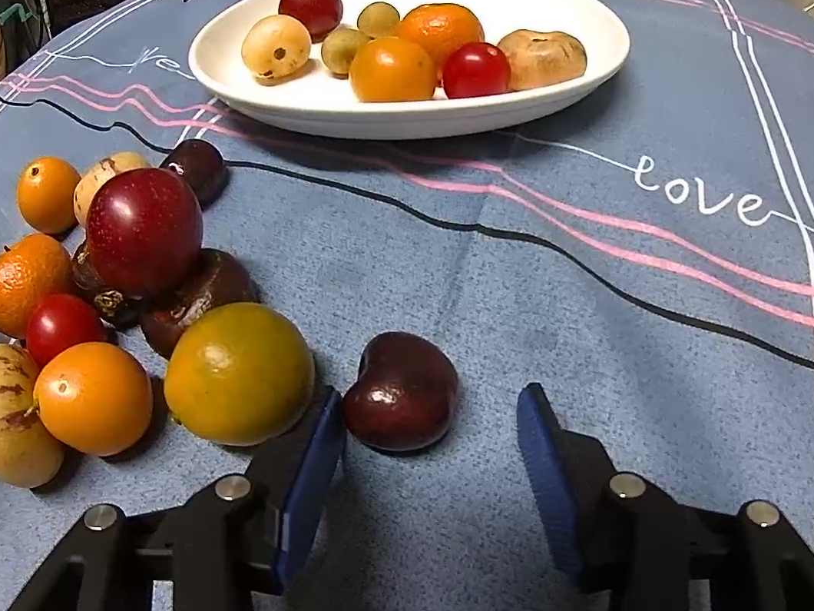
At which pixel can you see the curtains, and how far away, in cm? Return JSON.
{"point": null, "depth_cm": null}
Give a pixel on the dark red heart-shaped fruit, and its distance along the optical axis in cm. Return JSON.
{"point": [402, 400], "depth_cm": 11.2}
